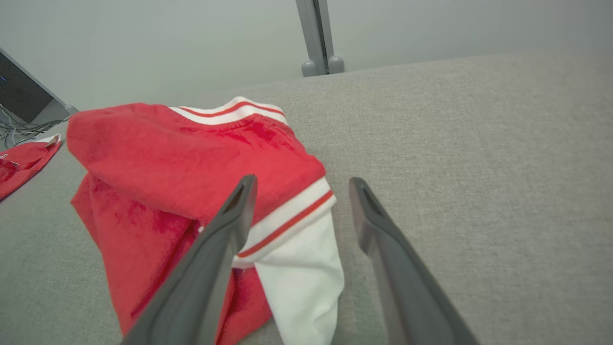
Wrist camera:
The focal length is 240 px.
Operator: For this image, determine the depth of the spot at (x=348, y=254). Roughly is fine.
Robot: 7 inches
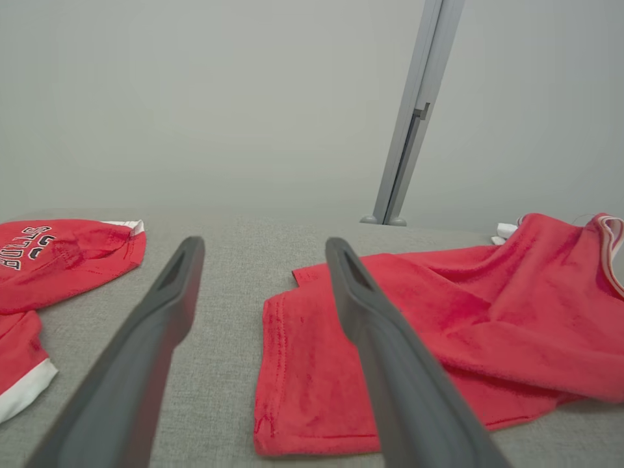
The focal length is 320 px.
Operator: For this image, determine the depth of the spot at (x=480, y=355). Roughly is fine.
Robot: 9 inches
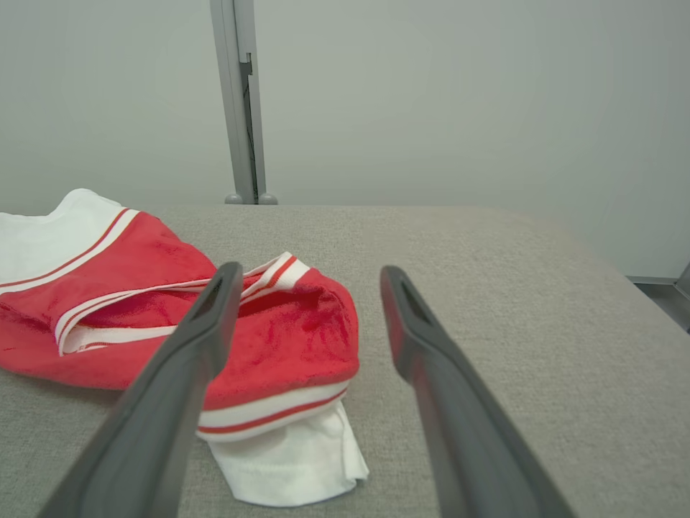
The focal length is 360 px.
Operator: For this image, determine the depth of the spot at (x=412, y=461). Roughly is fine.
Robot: 7 inches
